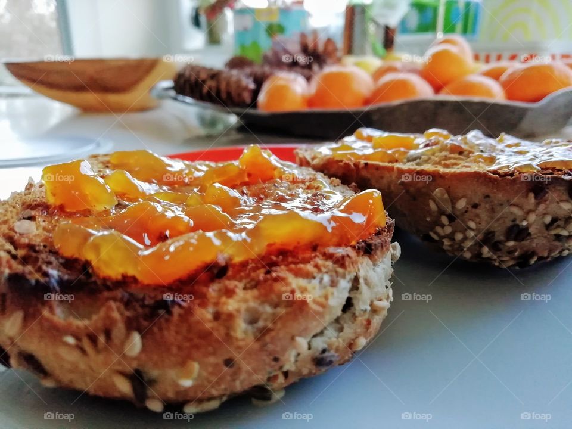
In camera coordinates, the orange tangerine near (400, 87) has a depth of twenty-eight inches.
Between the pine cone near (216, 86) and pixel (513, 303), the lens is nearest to pixel (513, 303).
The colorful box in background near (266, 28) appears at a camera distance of forty-three inches.
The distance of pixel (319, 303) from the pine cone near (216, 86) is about eighteen inches.
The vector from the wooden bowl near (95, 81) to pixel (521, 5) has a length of twenty-four inches.
